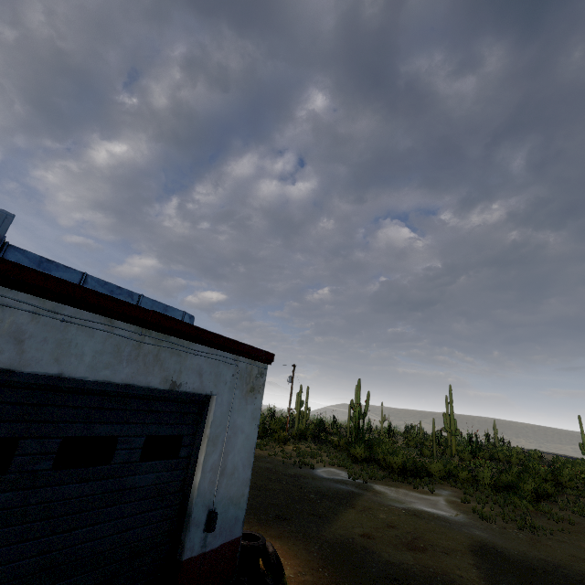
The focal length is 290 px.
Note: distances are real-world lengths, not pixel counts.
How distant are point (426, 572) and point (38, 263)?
10.8 meters

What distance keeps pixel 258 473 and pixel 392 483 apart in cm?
922

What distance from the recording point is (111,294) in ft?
16.7

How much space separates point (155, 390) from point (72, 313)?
1643 millimetres

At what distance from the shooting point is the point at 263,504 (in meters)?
10.8

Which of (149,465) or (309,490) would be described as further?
(309,490)

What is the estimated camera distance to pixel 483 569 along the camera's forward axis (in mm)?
7941

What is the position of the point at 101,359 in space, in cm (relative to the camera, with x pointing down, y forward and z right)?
(86, 373, -244)

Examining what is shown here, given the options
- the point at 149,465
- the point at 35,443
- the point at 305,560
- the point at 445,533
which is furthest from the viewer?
the point at 445,533

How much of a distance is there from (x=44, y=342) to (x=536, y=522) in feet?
69.3

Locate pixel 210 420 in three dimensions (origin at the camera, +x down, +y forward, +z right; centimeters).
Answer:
(223, 511, -143)

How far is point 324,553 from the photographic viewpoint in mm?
7691

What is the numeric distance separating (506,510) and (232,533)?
18364 millimetres

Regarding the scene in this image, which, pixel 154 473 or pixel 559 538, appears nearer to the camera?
pixel 154 473

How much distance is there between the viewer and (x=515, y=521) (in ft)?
45.4

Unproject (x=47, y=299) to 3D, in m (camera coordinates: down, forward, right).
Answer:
(0.08, 3.29, -2.75)

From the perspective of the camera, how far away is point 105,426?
3.86 m

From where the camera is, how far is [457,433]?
131ft

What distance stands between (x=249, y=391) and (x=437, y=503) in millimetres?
15619

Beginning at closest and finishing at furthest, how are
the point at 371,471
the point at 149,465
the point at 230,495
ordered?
the point at 149,465, the point at 230,495, the point at 371,471

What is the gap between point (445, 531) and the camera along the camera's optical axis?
35.0 feet

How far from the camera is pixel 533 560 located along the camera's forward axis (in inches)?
361

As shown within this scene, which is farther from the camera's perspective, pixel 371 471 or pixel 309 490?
pixel 371 471
